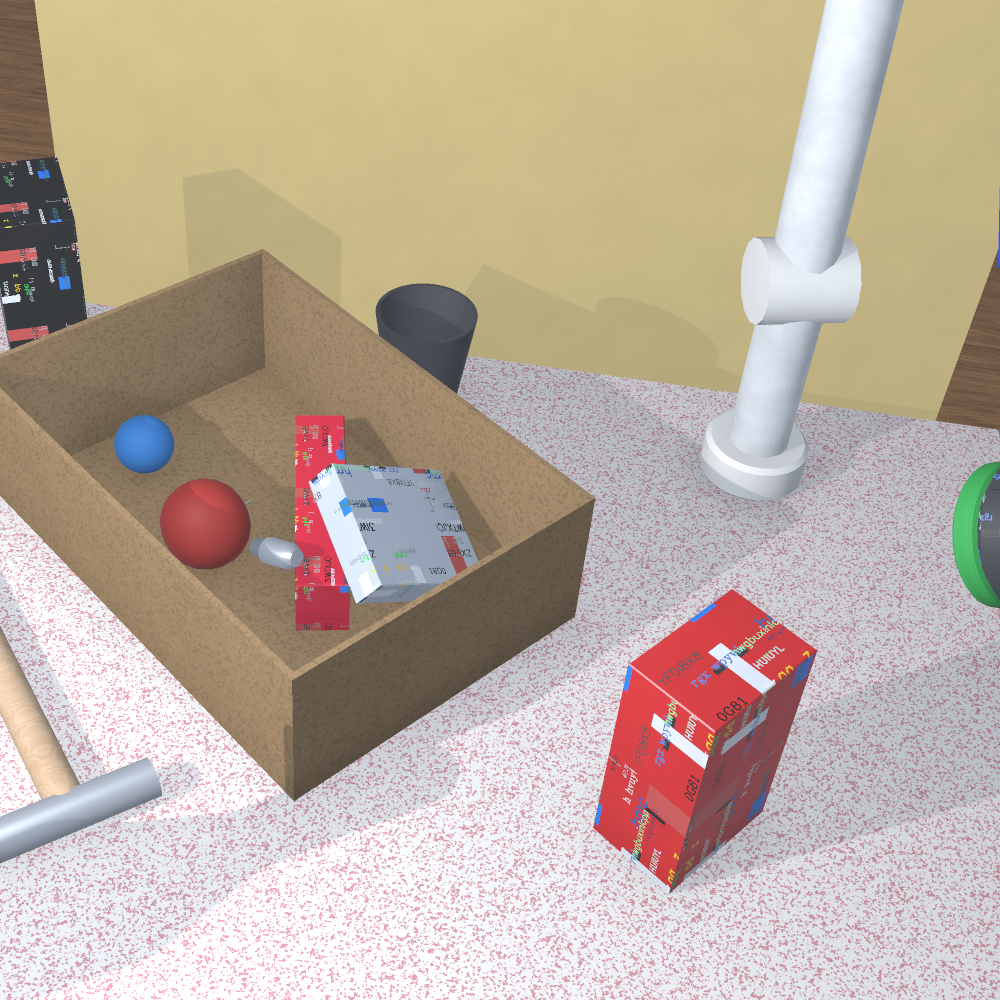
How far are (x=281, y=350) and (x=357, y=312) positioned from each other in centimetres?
33.4

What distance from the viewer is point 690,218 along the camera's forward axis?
1454mm

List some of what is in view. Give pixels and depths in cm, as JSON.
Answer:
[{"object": "box", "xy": [392, 529], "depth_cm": 104.1}, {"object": "ball", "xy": [144, 444], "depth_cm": 114.4}]

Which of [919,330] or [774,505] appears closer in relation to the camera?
[774,505]

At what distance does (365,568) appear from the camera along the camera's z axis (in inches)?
39.75

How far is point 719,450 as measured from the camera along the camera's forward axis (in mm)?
1206

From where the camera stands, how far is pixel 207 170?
1.48 m

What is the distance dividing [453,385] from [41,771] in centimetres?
48.1

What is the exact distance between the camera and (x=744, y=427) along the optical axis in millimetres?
1192

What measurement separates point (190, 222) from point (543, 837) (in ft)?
2.73

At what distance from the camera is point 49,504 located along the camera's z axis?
3.509 ft

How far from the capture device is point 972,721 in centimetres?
106.1

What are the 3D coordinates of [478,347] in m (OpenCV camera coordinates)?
(-0.023, -0.163, 1.588)

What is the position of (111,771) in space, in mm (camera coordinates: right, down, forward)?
(-246, 172, 943)

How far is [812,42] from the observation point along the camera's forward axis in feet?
4.33

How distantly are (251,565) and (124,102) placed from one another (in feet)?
1.89

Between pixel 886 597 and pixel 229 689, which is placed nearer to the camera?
pixel 229 689

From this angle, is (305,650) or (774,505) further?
(774,505)
